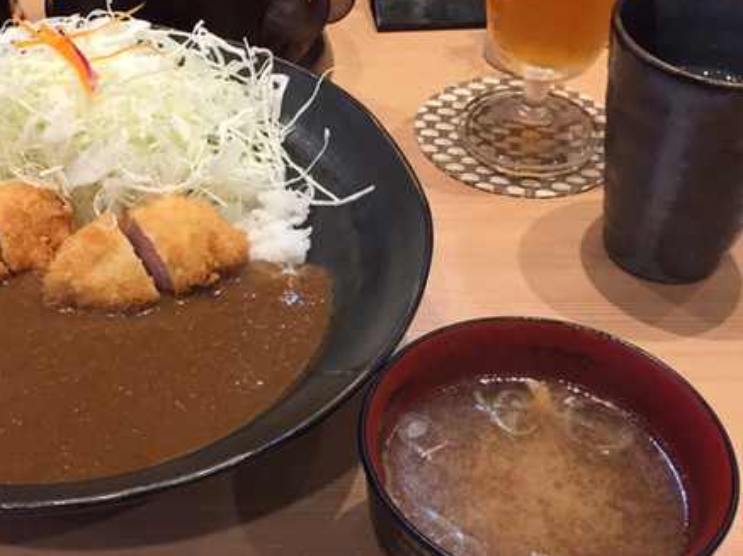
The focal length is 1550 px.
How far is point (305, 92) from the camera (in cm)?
65.9
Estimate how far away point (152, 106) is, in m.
0.654
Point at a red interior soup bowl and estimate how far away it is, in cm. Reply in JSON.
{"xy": [543, 485], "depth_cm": 50.4}
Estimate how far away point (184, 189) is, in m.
0.645
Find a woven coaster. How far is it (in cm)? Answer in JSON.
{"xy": [478, 172], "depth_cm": 67.9}
